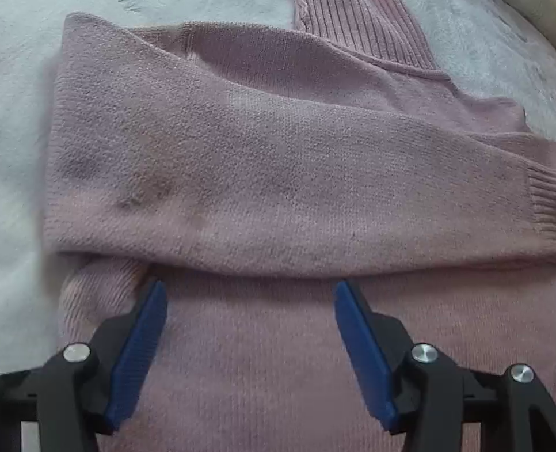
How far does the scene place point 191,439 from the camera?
0.417 ft

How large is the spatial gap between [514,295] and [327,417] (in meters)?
0.178

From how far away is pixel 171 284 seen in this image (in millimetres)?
157

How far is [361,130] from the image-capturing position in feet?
0.769

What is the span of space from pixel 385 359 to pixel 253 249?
10.4 centimetres

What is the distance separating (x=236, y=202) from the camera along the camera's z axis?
0.616 feet

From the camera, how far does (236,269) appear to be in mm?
168

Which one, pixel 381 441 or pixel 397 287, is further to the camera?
pixel 397 287

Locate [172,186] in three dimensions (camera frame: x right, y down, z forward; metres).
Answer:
(-0.053, -0.020, 0.172)

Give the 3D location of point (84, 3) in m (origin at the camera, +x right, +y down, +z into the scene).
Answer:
(-0.151, -0.175, 0.207)

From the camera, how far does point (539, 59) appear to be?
59.9 cm

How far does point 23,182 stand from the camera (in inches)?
5.74

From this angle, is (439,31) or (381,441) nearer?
(381,441)

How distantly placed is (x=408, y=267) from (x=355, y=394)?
80mm

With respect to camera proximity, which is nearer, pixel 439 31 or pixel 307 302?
pixel 307 302

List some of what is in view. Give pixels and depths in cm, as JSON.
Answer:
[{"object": "mauve knitted sweater", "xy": [296, 166], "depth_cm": 20.9}, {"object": "ribbed turtleneck", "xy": [353, 12], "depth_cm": 30.4}]

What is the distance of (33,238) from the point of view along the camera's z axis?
5.45 inches

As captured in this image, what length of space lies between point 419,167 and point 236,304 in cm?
15.9
